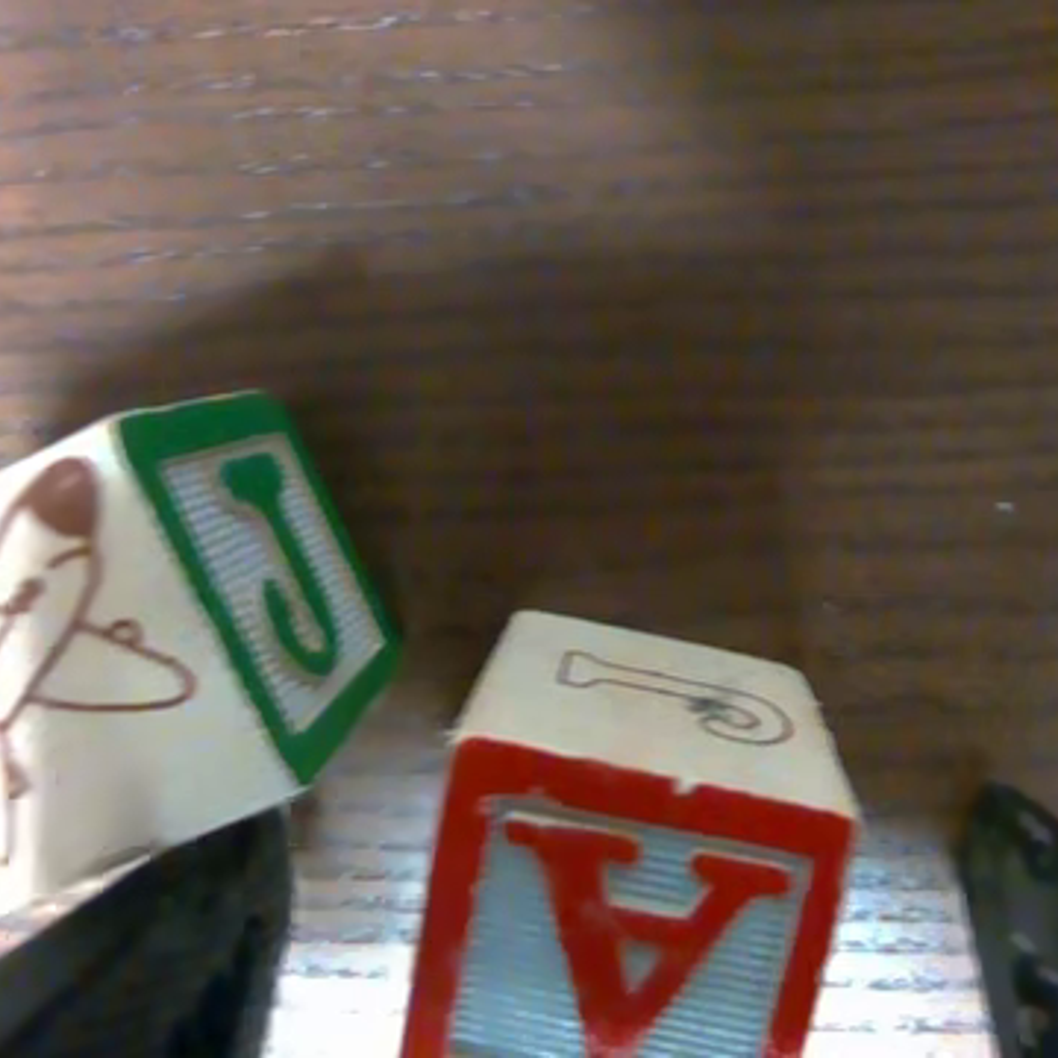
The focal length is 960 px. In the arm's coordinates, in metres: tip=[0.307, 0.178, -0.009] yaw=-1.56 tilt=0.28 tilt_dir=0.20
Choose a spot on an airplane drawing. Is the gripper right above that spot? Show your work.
Airplane drawing: pixel (4, 645)
Where the gripper would land: (609, 874)
Error right in the image ≈ -0.041 m
Error up in the image ≈ 0.029 m
Image right, in the arm's axes = (cos(yaw), sin(yaw)) = (cos(-1.56), sin(-1.56)) = (0.011, -1.000)
Image up, in the arm's axes = (-sin(yaw), cos(yaw)) = (1.000, 0.011)
Move = error right × image right + error up × image up = -0.041 × (0.011, -1.000) + 0.029 × (1.000, 0.011) = (0.029, 0.041) m
New position = tip + move = (0.307, 0.178) + (0.029, 0.041) = (0.336, 0.219) m
Length of the move = √(0.029² + 0.041²) = 0.050 m
Lined up (within 0.02 m)? 0.050 ≥ 0.02, so no
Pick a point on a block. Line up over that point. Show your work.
Block: pixel (86, 650)
Where the gripper would land: (609, 874)
Error right in the image ≈ -0.035 m
Error up in the image ≈ 0.029 m
Image right, in the arm's axes = (cos(yaw), sin(yaw)) = (cos(-1.56), sin(-1.56)) = (0.011, -1.000)
Image up, in the arm's axes = (-sin(yaw), cos(yaw)) = (1.000, 0.011)
Move = error right × image right + error up × image up = -0.035 × (0.011, -1.000) + 0.029 × (1.000, 0.011) = (0.029, 0.035) m
New position = tip + move = (0.307, 0.178) + (0.029, 0.035) = (0.336, 0.213) m
Length of the move = √(0.029² + 0.035²) = 0.045 m
Lined up already (within 0.02 m)? 0.045 ≥ 0.02, so no
